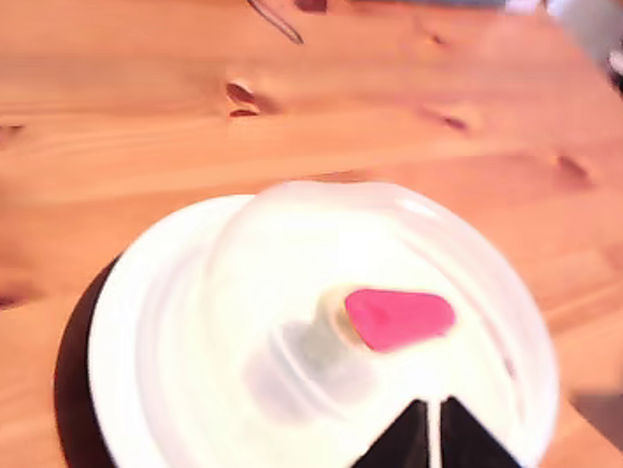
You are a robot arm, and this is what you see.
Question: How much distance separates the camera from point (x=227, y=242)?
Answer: Looks like 37.2 centimetres.

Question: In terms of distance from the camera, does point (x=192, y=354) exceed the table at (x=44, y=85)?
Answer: No.

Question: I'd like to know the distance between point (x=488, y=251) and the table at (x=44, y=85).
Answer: Best guess: 24.5 centimetres.

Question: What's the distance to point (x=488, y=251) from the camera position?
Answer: The depth is 44.1 centimetres.

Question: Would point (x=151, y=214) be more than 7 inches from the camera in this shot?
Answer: Yes.

